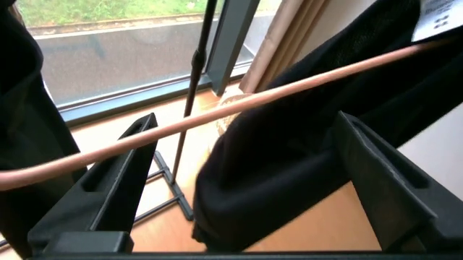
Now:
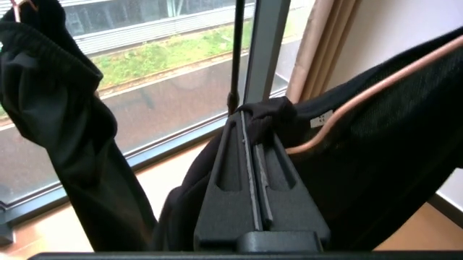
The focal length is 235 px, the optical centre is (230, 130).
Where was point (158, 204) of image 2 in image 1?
hidden
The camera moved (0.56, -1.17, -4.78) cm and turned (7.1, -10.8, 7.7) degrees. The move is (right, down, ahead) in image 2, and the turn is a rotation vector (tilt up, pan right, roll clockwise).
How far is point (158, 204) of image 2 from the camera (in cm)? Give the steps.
Match in image 1: hidden, so can't triangulate
Estimated depth ≈ 129.8 cm
